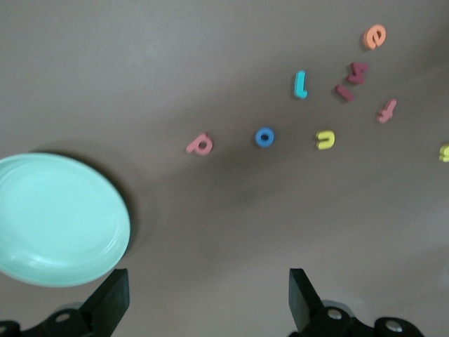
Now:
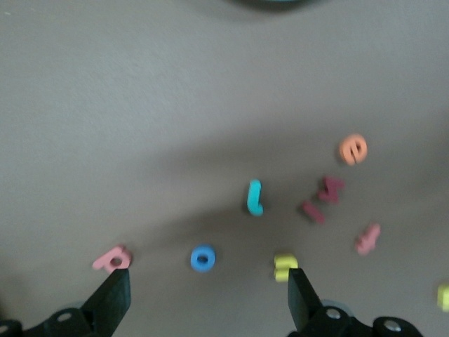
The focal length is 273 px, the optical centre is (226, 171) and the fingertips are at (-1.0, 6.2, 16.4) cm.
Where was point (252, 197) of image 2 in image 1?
[299, 85]
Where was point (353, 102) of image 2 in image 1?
out of view
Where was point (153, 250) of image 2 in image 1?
[228, 134]
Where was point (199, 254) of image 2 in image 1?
[262, 134]
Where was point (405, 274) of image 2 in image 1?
[415, 137]
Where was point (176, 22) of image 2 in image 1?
out of view
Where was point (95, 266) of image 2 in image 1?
[188, 150]
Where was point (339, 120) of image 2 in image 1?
[363, 12]
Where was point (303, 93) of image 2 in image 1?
out of view
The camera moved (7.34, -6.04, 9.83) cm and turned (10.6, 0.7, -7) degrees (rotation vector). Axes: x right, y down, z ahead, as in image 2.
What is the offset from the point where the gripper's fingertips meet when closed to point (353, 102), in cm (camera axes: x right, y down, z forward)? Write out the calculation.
Match in image 1: out of view, so can't triangulate
Depth ≈ 26.8 cm
Right of the camera = (x - centre x) * depth / focal length = (353 - 226) * 26.8 / 273 = 12.5 cm
Down from the camera = (y - centre y) * depth / focal length = (102 - 171) * 26.8 / 273 = -6.8 cm
From the fingertips = (right, down, depth) - fingertips = (12.5, -6.8, 26.8) - (-1.0, 6.2, 16.4) = (13.5, -13.0, 10.4) cm
Between the fingers? no
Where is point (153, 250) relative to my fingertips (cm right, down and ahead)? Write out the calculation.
Match in image 1: (228, 134)
Lens distortion: small
With the camera's turn undone = (228, 134) rotated by (-10.6, -0.7, 7) degrees = (226, 185)
Shift in x = 226 - 153 = 73 px
Pixels from centre = 226 - 226 = 0 px
Depth = (focal length * move right - pixels from centre * move ahead) / shift = (273 * 7.34 - 0 * 9.83) / 73 = (2003.82 - 0) / 73 = 2003.82 / 73 = 27.4 cm
Right of the camera = (x - centre x) * depth / focal length = (153 - 226) * 27.4 / 273 = -7.3 cm
Down from the camera = (y - centre y) * depth / focal length = (250 - 171) * 27.4 / 273 = 7.9 cm
From the fingertips = (right, down, depth) - fingertips = (-7.3, 7.9, 27.4) - (-1.0, 6.2, 16.4) = (-6.3, 1.7, 11.0) cm
Between the fingers? no
